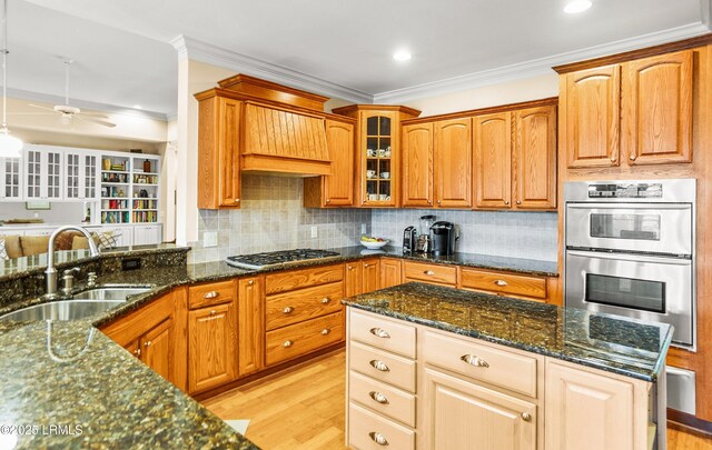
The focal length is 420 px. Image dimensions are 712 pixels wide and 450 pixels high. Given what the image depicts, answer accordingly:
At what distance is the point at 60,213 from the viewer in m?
7.07

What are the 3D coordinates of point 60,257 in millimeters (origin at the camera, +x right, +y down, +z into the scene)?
(-1939, 212, 2738)

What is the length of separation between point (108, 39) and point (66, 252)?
1899mm

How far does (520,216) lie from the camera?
3939 mm

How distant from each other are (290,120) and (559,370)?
9.65 feet

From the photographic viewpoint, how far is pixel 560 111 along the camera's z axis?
3.09 metres

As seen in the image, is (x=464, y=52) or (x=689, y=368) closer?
(x=689, y=368)

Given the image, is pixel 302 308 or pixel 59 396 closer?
pixel 59 396

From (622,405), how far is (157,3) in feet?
10.5

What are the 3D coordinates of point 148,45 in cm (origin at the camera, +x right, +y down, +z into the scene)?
(-185, -161, 372)

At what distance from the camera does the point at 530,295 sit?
332 cm

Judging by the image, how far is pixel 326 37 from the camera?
10.5 feet

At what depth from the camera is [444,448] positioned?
1784mm

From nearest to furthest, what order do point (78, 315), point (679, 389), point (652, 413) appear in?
1. point (652, 413)
2. point (78, 315)
3. point (679, 389)

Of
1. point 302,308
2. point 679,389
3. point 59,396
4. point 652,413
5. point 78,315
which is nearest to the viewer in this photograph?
point 59,396

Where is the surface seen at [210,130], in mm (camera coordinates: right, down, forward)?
(-1140, -743, 3277)

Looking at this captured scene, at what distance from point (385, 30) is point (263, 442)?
2893 millimetres

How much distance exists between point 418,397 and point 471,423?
10.3 inches

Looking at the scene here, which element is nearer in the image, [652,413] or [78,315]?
[652,413]

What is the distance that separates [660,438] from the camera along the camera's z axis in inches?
61.1

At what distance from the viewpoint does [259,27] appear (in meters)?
3.02

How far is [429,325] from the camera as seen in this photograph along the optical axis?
1797 millimetres

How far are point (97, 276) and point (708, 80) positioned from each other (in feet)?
13.5
